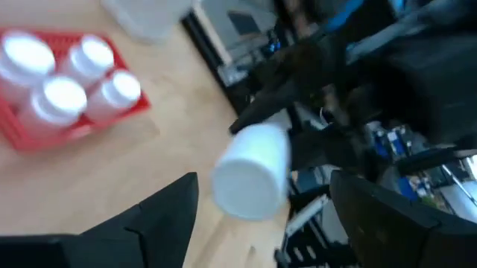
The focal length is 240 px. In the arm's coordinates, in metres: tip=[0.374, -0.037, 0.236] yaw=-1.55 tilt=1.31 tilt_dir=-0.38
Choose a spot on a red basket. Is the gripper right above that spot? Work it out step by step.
Red basket: at (30, 140)
Spot straight below the gripper: (26, 265)
Gap right in the picture ≈ -0.059 m
Gap up in the picture ≈ 0.091 m
Picture right, in the arm's axes = (cos(yaw), sin(yaw)) = (cos(-1.55), sin(-1.55)) = (0.021, -1.000)
Picture up, in the arm's axes = (-sin(yaw), cos(yaw)) = (1.000, 0.021)
Move = gap right * picture right + gap up * picture up = -0.059 * (0.021, -1.000) + 0.091 * (1.000, 0.021) = (0.090, 0.061) m
New position = tip + move = (0.374, -0.037) + (0.090, 0.061) = (0.464, 0.024) m
Length of the move = sqrt(0.090^2 + 0.061^2) = 0.109 m
Lined up (within 0.02 m)? 0.109 >= 0.02, so no
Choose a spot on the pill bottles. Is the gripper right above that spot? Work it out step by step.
Pill bottles: at (71, 82)
Spot straight below the gripper: (26, 265)
Gap right in the picture ≈ -0.066 m, after correcting for the viewing angle (in raw pixels, the point is right of the landing spot)
Gap up in the picture ≈ 0.138 m
Picture right, in the arm's axes = (cos(yaw), sin(yaw)) = (cos(-1.55), sin(-1.55)) = (0.021, -1.000)
Picture up, in the arm's axes = (-sin(yaw), cos(yaw)) = (1.000, 0.021)
Move = gap right * picture right + gap up * picture up = -0.066 * (0.021, -1.000) + 0.138 * (1.000, 0.021) = (0.137, 0.069) m
New position = tip + move = (0.374, -0.037) + (0.137, 0.069) = (0.511, 0.032) m
Length of the move = sqrt(0.137^2 + 0.069^2) = 0.153 m
Lined up (within 0.02 m)? 0.153 >= 0.02, so no
